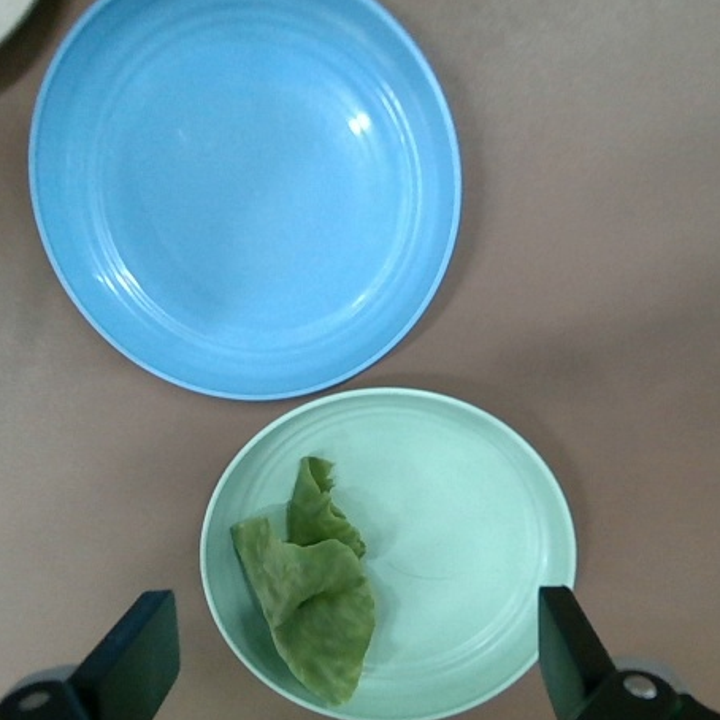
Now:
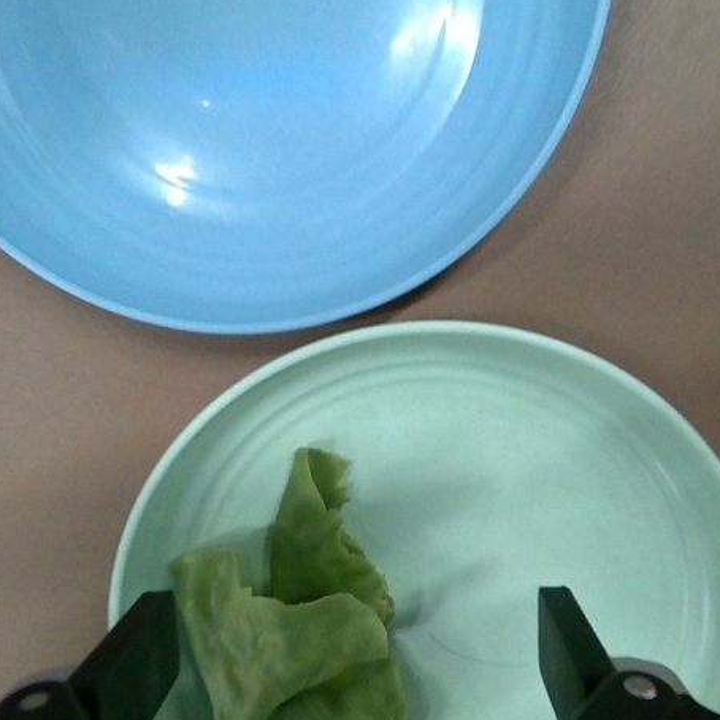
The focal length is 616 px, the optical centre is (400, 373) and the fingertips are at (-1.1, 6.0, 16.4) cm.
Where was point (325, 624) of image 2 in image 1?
[323, 557]
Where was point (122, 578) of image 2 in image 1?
[206, 537]
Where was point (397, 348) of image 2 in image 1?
[357, 400]
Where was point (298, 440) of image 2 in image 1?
[302, 452]
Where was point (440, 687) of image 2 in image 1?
[395, 593]
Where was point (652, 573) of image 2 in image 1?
[516, 520]
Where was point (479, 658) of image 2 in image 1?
[418, 575]
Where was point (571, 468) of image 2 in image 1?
[464, 462]
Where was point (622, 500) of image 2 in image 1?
[495, 479]
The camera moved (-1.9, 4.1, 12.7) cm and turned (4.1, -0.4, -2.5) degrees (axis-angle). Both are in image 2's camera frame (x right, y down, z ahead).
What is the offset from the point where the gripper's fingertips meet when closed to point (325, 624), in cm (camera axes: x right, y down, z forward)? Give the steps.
Same point in image 1: (323, 557)
Lens distortion: small
With the camera's turn undone = (323, 557) rotated by (-4.1, 0.4, 2.5) degrees = (316, 602)
Shift in y = 602 - 624 = -22 px
Pixels from centre = 602 - 373 = 229 px
Depth = (focal length * move down - pixels from centre * move ahead) / shift = (616 * 4.1 - 229 * 12.7) / (-22) = (2525.6 - 2908.3) / (-22) = -382.7 / (-22) = 17.4 cm
Right of the camera = (x - centre x) * depth / focal length = (325 - 400) * 17.4 / 616 = -2.1 cm
Down from the camera = (y - centre y) * depth / focal length = (624 - 373) * 17.4 / 616 = 7.1 cm
Offset = (right, down, depth) - fingertips = (-2.1, 7.1, 17.4) - (-1.1, 6.0, 16.4) = (-1.0, 1.1, 1.0) cm
Between the fingers? maybe
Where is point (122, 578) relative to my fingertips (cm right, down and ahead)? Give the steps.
Same point in image 1: (206, 537)
Lens distortion: small
With the camera's turn undone = (206, 537) rotated by (-4.1, 0.4, 2.5) degrees = (199, 576)
Shift in x = 199 - 122 = 77 px
Pixels from centre = 199 - 400 = -201 px
Depth = (focal length * move right - pixels from centre * move ahead) / shift = (616 * (-1.9) - (-201) * 12.7) / 77 = (-1170.4 - (-2552.7)) / 77 = 1382.3 / 77 = 18.0 cm
Right of the camera = (x - centre x) * depth / focal length = (122 - 400) * 18.0 / 616 = -8.1 cm
Down from the camera = (y - centre y) * depth / focal length = (578 - 373) * 18.0 / 616 = 6.0 cm
Offset = (right, down, depth) - fingertips = (-8.1, 6.0, 18.0) - (-1.1, 6.0, 16.4) = (-7.0, 0.0, 1.6) cm
Between the fingers? no
